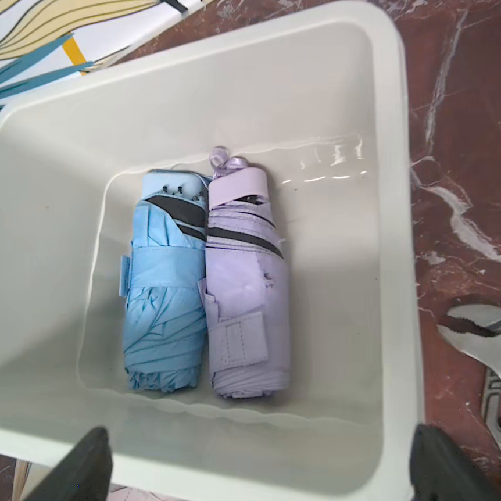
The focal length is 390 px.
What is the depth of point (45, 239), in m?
0.316
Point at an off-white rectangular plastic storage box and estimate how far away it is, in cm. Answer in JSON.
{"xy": [197, 54], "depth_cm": 22.8}
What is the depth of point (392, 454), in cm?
13.5
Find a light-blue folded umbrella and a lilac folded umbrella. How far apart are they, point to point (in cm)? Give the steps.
Light-blue folded umbrella: pixel (164, 297), depth ≈ 30.4 cm
Lilac folded umbrella: pixel (246, 291), depth ≈ 28.3 cm
Difference in the image plane ≈ 6.4 cm
Depth difference = 30.4 - 28.3 = 2.1 cm
Distance = √(difference in the image plane² + depth difference²) = √(6.4² + 2.1²) = 6.7 cm
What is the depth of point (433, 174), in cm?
30.0
